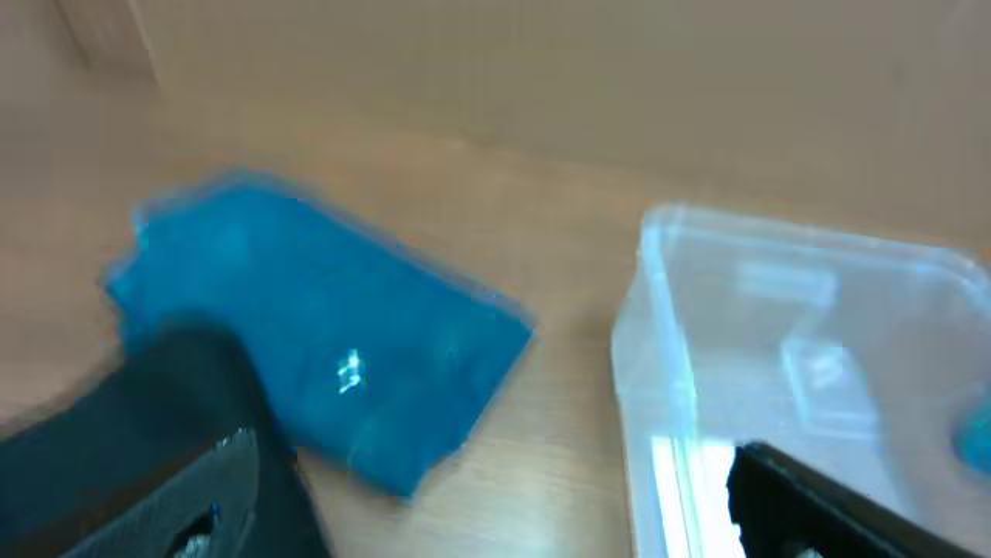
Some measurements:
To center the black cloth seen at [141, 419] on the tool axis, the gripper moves 0.221 m to the left and 0.141 m down.
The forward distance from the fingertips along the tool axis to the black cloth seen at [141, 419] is 0.169 m.
